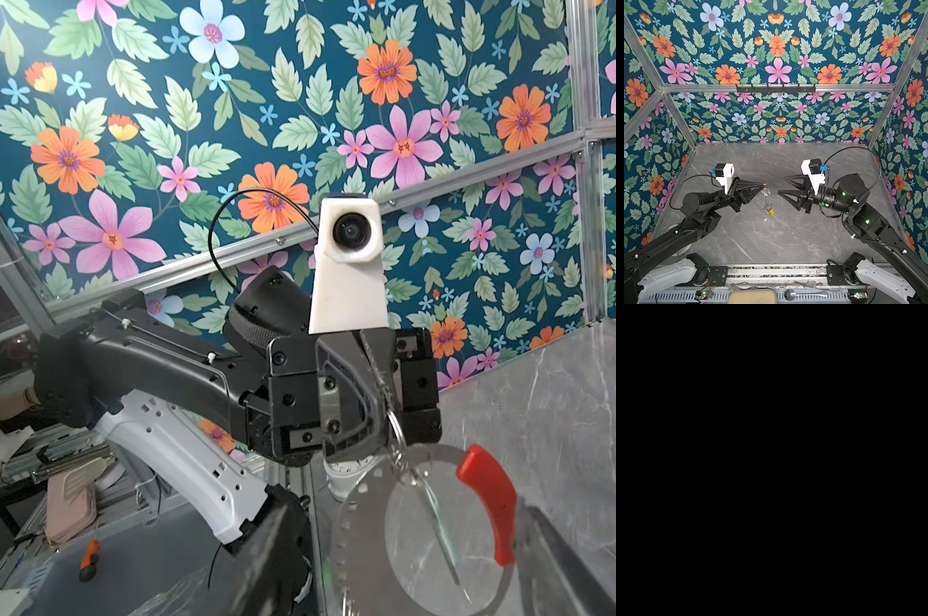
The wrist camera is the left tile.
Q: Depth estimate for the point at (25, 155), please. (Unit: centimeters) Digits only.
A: 67.2
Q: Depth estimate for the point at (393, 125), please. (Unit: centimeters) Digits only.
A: 67.3
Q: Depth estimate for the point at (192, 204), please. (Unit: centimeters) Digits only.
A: 70.1
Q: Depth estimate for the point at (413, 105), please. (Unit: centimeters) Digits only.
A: 66.4
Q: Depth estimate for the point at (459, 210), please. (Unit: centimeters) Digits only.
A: 72.5
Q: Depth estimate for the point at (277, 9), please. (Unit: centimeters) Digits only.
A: 62.2
